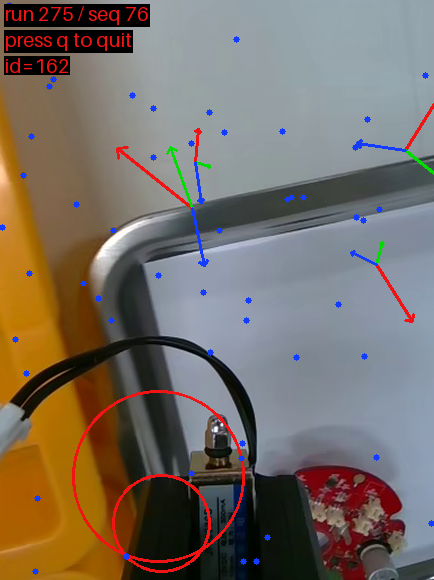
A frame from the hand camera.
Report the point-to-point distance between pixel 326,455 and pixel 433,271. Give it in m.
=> 0.114 meters
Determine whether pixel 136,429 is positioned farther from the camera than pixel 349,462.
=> no
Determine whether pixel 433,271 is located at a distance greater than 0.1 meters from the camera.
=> yes
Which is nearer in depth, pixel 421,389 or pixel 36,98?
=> pixel 36,98
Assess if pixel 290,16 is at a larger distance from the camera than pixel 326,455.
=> no
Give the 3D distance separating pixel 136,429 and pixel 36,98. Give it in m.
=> 0.156 meters
